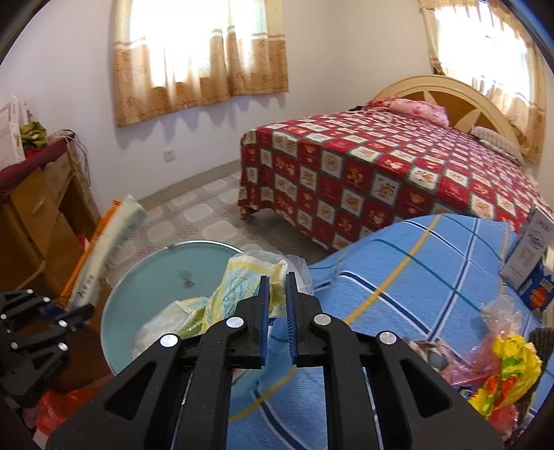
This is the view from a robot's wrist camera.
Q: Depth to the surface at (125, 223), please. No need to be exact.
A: 18 centimetres
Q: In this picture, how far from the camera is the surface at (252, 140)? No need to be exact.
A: 92 centimetres
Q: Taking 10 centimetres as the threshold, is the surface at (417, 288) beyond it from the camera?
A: Yes
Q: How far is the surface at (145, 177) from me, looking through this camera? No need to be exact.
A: 138 centimetres
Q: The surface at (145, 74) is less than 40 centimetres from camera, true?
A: No
